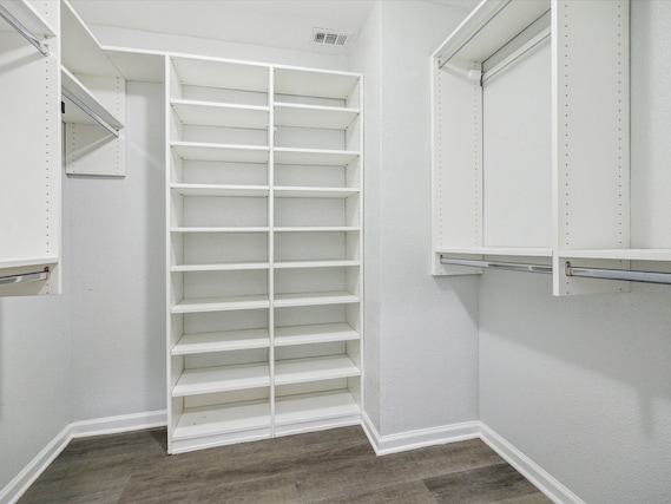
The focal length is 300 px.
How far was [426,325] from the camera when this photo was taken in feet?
5.92

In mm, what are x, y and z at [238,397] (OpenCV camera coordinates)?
(-675, 1005, 2047)

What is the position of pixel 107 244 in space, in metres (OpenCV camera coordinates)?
(-1.47, -0.04, 1.85)

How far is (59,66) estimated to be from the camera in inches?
44.2

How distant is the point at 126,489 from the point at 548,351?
2.17m

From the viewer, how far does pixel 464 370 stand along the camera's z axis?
1.89m

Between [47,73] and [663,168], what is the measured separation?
226cm

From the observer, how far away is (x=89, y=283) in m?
1.83

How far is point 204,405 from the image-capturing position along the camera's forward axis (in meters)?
1.99

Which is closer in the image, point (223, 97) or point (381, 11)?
point (381, 11)

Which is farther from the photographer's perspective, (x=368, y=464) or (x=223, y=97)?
(x=223, y=97)

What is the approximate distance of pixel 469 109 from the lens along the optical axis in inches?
70.4

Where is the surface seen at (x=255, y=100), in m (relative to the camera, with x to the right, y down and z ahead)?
(-0.57, -1.06, 2.09)

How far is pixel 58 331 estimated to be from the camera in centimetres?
170

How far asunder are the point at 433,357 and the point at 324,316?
0.78 metres

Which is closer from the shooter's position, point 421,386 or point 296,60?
point 421,386

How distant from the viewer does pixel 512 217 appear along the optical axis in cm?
164

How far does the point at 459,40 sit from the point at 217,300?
6.66ft

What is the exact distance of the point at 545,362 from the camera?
59.2 inches

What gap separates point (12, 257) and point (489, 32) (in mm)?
2315

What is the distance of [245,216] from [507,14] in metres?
1.76
